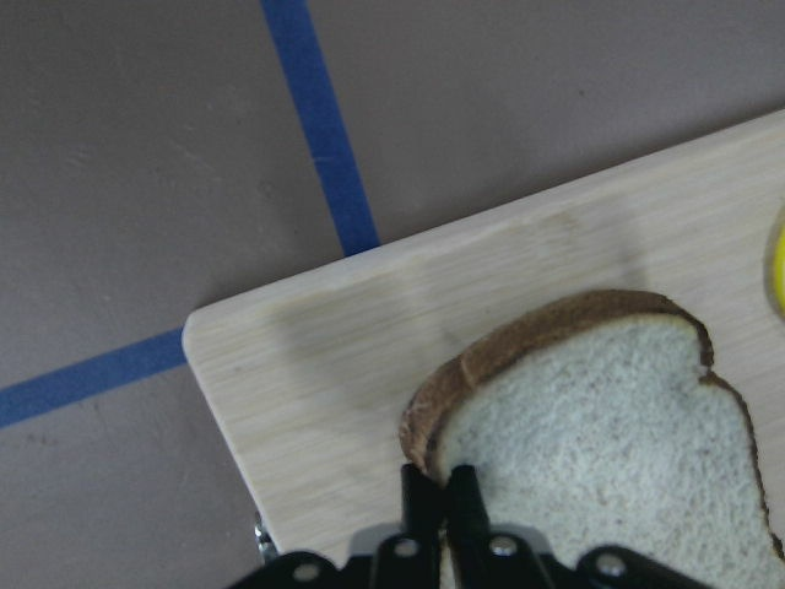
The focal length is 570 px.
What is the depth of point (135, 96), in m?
0.12
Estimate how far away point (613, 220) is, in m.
0.14
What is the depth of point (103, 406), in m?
0.15
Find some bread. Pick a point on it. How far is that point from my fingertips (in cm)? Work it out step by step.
Where the fingertips would meet: at (438, 503), depth: about 16.0 cm
Bread: at (595, 422), depth: about 14.5 cm
Forward = object depth - fingertip depth = 14.5 - 16.0 = -1.5 cm
Right of the fingertips: about 3.9 cm
Down from the fingertips: about -2.6 cm
Straight-line distance = sqrt(forward^2 + right^2 + down^2) = sqrt((-1.5)^2 + 3.9^2 + (-2.6)^2) = 4.9 cm
